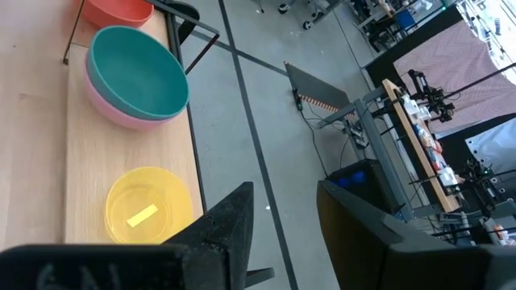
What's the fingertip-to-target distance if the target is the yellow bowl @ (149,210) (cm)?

Looks like 33 centimetres.

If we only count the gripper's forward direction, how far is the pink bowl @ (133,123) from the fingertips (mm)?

265 millimetres ahead.

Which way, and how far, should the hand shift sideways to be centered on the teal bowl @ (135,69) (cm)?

Roughly 22 centimetres left.

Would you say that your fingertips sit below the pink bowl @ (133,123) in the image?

Yes.

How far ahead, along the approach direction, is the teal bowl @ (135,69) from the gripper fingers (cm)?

Something like 36 centimetres.

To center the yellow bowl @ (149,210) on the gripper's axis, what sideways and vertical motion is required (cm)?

Move 17 centimetres left and 17 centimetres down.

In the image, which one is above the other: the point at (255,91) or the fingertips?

In the image, the point at (255,91) is above the fingertips.

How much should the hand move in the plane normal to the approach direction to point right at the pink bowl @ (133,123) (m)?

You'd move 0.19 metres left and 0.04 metres down.

